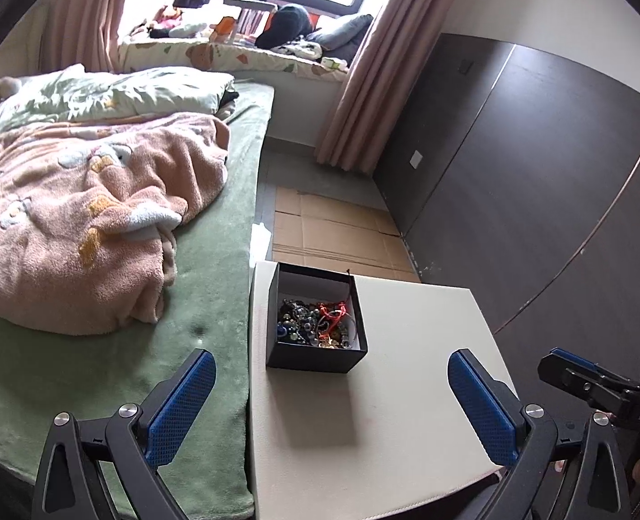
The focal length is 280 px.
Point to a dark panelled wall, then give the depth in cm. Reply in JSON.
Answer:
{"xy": [531, 182], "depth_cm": 71.0}

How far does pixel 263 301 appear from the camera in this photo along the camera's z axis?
14.43 inches

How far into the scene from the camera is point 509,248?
2.595ft

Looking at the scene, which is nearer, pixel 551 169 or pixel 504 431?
pixel 504 431

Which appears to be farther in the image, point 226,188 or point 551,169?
point 551,169

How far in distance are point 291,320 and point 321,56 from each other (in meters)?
1.791

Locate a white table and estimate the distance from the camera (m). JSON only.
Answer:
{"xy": [418, 385], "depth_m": 0.342}

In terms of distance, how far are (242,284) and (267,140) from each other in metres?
1.576

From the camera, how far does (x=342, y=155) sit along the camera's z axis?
1.701 meters

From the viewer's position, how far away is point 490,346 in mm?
433

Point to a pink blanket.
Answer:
(80, 227)

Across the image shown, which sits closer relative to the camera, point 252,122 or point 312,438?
point 312,438

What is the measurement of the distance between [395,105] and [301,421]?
68.39 inches

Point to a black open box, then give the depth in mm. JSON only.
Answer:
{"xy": [315, 360], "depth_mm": 294}

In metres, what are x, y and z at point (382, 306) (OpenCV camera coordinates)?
(0.101, 0.074, 0.434)

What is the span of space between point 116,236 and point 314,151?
1629mm

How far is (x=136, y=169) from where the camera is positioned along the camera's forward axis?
0.362 m

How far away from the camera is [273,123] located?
1635 mm

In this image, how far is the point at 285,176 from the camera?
5.139ft

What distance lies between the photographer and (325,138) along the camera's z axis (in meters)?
1.595

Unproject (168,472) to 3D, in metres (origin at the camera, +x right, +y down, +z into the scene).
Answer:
(-0.147, 0.199, 0.176)

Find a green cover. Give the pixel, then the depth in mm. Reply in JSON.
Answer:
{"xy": [220, 272], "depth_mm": 376}
